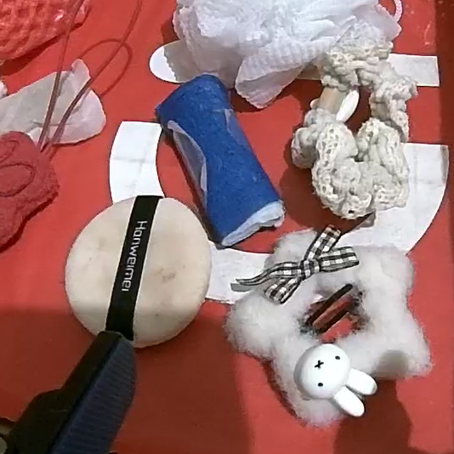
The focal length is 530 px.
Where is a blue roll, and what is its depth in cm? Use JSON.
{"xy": [222, 164], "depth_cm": 18.3}
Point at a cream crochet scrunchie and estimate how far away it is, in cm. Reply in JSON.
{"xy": [358, 139], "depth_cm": 17.1}
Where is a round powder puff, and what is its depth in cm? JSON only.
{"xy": [139, 279], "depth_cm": 16.3}
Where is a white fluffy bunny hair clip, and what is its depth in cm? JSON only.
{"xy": [332, 334], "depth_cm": 15.8}
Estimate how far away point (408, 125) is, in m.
0.192
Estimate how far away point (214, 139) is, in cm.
18.9
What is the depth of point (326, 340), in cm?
15.5
